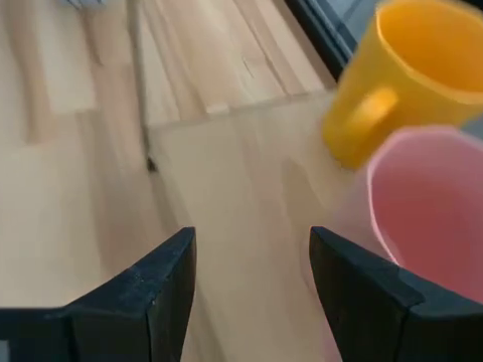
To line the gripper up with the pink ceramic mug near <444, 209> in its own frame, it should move 10.9 cm right and 2.0 cm down.
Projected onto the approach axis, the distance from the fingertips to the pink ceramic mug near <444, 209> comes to 6.5 cm.
